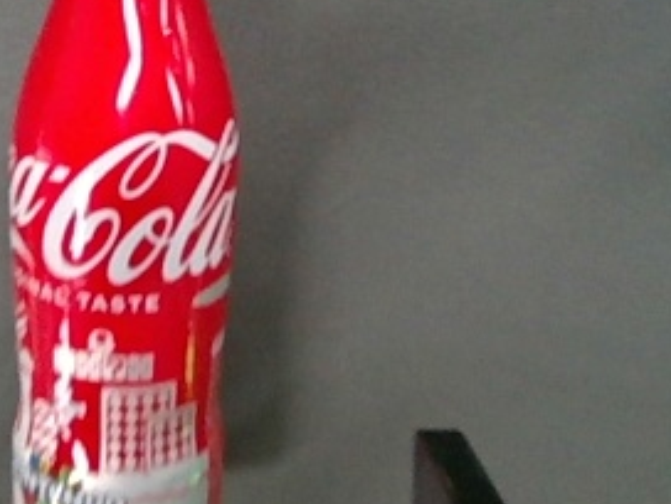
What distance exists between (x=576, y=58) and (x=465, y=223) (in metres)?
0.051

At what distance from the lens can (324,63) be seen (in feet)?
0.790

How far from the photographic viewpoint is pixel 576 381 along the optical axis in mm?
284

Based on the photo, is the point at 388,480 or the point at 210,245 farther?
the point at 388,480

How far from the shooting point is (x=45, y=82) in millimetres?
188

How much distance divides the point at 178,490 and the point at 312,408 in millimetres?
61

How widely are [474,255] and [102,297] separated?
110 mm

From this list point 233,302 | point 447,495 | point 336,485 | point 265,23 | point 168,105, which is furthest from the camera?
point 336,485

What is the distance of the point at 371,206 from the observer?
0.841 feet

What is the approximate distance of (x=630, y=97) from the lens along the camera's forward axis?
0.842ft

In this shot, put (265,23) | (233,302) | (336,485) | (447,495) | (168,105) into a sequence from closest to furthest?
(447,495) < (168,105) < (265,23) < (233,302) < (336,485)

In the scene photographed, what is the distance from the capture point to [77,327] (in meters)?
0.200

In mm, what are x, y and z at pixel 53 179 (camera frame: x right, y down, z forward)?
(-57, -14, 188)

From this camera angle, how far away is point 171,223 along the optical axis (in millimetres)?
195

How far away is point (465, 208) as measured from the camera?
0.261 m

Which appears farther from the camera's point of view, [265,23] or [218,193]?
[265,23]

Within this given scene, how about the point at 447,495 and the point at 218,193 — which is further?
the point at 218,193

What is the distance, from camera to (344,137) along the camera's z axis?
0.249 m

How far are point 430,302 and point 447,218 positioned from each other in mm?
24

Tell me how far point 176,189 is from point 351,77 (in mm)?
70

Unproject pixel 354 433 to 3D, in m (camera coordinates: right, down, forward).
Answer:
(0.004, 0.050, 0.280)

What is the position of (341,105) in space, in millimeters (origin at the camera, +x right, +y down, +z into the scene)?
(1, -38, 245)

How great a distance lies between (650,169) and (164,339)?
0.139 metres
